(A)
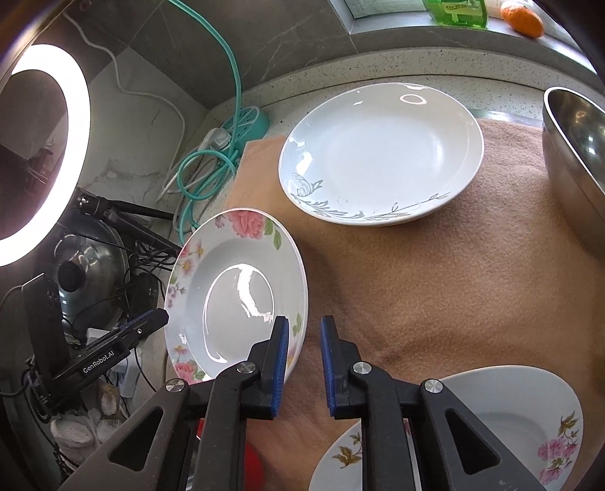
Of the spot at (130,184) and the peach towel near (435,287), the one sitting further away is the spot at (130,184).
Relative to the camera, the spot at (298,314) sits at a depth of 14.7 cm.
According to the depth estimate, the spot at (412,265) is 14.7 cm from the camera.
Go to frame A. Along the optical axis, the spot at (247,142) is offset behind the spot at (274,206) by 5.0 cm.
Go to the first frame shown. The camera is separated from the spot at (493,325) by 10.7 cm.
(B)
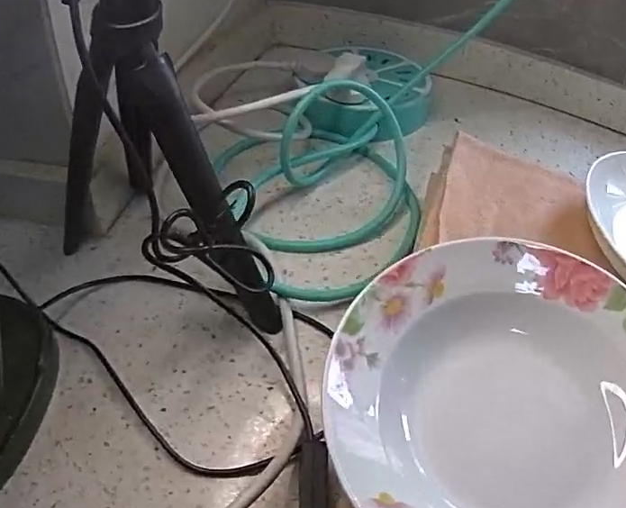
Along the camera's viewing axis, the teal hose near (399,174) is 37.2 cm out.
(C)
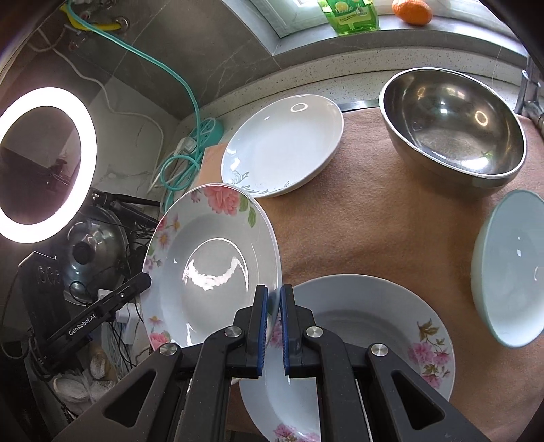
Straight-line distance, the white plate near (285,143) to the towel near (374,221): 16.7 cm.
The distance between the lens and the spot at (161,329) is 18.2 cm.
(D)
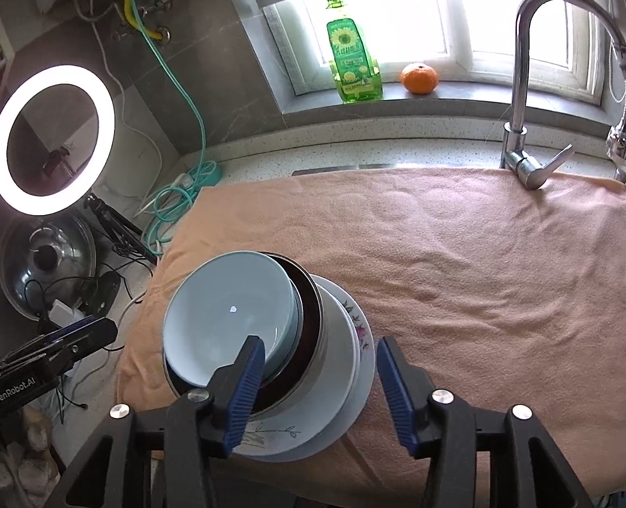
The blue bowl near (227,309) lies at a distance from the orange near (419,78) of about 50.9 cm.
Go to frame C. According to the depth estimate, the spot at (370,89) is 26.6 cm from the camera.
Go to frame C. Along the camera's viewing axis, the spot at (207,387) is 4.9 cm out.
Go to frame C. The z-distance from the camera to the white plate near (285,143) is 27.4 cm.
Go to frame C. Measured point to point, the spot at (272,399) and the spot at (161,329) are 13.4 cm apart.
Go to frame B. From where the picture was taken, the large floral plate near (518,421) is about 23.2 cm away.
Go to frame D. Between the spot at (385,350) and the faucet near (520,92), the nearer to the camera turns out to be the spot at (385,350).
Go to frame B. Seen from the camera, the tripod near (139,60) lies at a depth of 22.9 cm.
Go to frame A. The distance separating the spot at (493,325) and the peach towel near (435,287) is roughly 4.9 cm.
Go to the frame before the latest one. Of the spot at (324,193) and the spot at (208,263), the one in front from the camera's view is the spot at (208,263).
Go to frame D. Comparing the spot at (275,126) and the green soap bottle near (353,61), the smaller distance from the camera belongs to the green soap bottle near (353,61).
